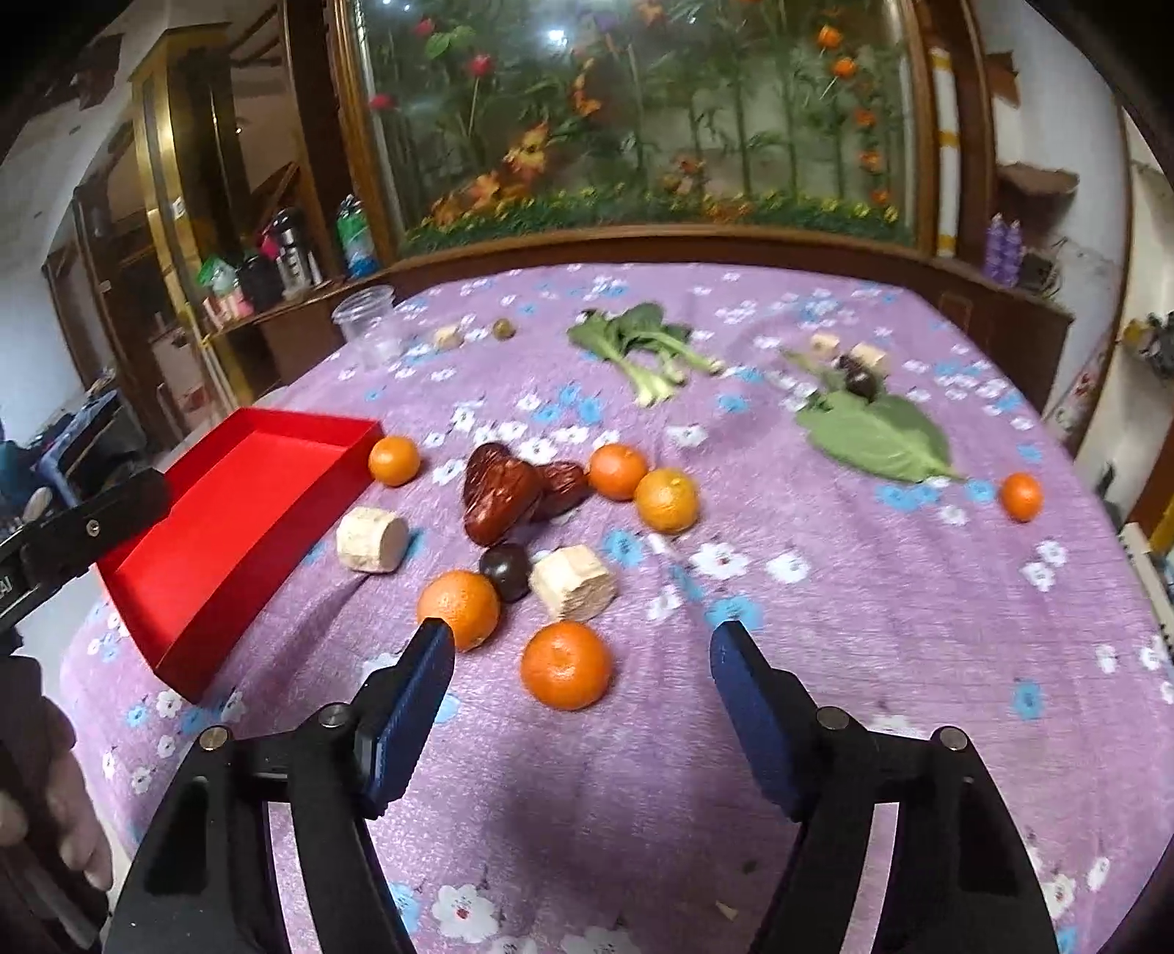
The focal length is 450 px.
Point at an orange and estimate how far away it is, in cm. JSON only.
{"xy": [564, 660], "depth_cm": 15.6}
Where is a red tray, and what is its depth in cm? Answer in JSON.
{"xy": [258, 492], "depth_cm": 30.8}
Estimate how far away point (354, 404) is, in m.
0.41
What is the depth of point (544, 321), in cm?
49.8
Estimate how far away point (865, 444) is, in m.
0.25
